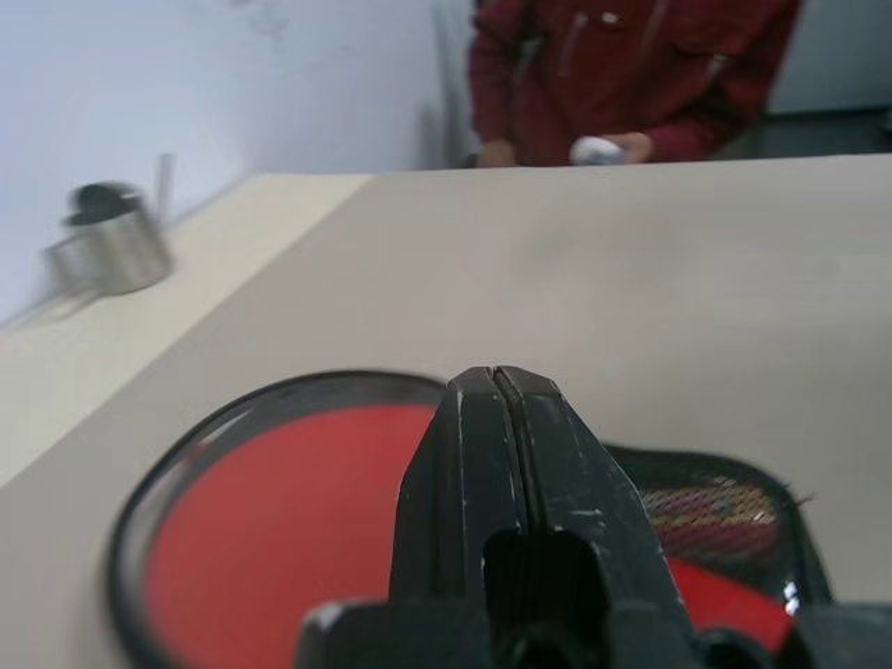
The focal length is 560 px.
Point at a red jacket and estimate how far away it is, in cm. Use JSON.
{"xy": [676, 70], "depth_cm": 84.4}
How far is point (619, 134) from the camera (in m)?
0.904
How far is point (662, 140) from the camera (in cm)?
85.6
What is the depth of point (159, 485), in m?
0.286
